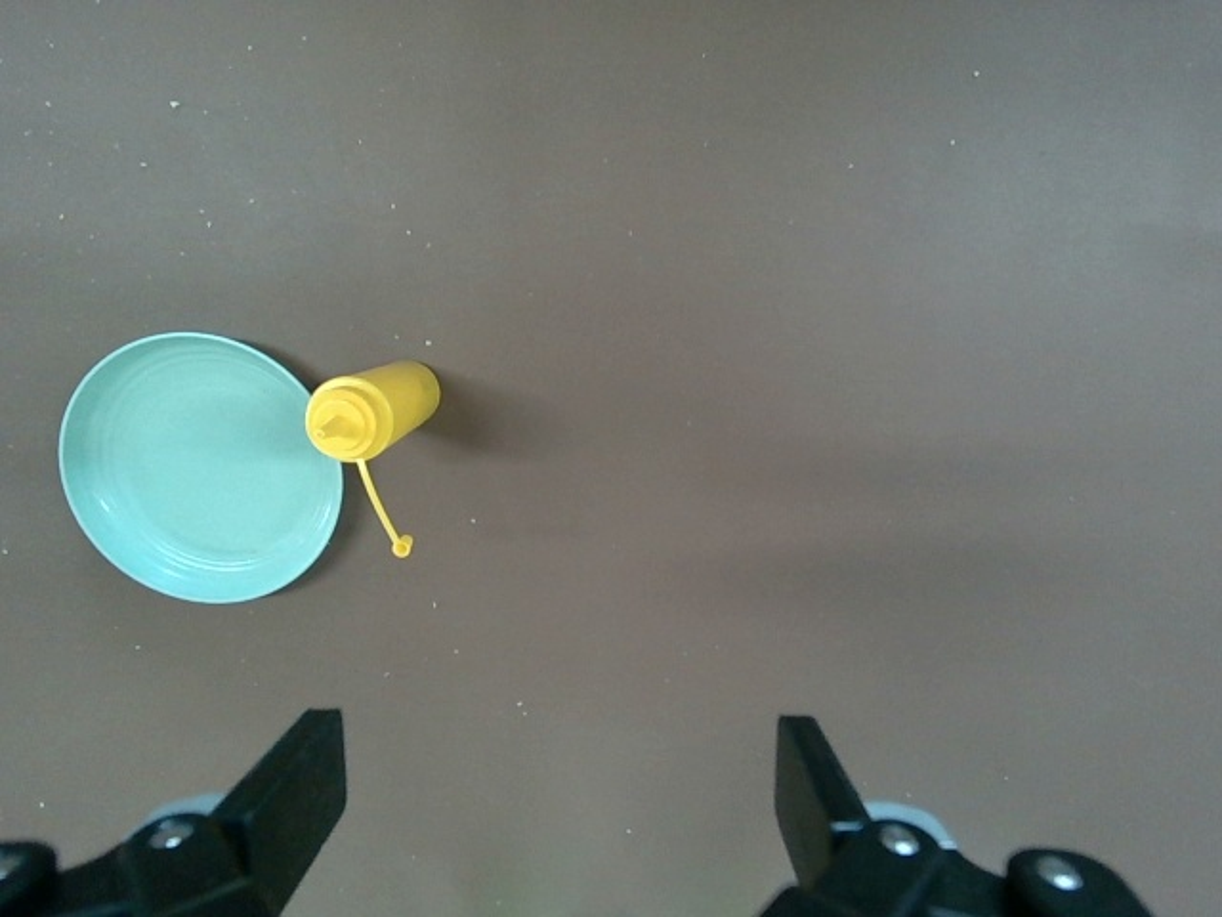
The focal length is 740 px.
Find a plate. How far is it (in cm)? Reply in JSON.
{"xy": [201, 488], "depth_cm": 54.4}
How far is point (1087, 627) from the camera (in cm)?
59.6
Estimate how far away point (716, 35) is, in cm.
49.1
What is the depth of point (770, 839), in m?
0.631
